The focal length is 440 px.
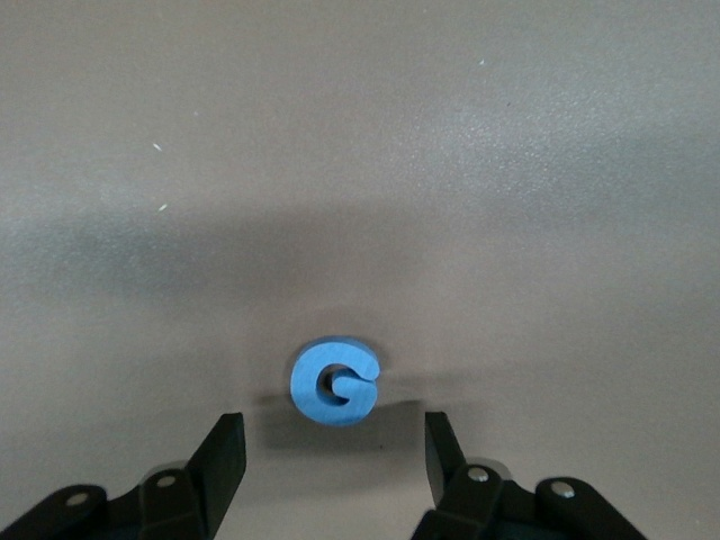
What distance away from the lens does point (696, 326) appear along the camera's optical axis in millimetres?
158

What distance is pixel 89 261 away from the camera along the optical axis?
152 millimetres

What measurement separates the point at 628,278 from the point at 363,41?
12.4cm

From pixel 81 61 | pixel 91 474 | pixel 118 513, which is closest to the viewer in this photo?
pixel 118 513

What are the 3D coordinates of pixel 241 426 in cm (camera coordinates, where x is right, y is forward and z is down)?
(-4.2, 14.9, 5.3)

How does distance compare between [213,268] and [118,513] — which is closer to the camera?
[118,513]

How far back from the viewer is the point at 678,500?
16.8 cm

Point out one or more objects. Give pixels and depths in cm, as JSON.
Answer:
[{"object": "blue letter", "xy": [333, 384], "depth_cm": 15.1}]

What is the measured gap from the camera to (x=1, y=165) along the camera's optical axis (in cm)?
14.7

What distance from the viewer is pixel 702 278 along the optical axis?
15.6 centimetres

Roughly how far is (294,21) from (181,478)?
14.1 cm

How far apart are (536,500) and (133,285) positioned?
0.467ft

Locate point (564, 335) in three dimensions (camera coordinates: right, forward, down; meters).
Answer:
(0.073, 0.158, 0.023)

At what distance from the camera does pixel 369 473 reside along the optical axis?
0.541ft

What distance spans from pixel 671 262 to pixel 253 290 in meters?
0.149

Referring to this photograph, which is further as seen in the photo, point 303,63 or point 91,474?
point 91,474

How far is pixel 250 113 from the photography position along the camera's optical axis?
0.146 meters

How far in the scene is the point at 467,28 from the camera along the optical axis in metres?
0.142
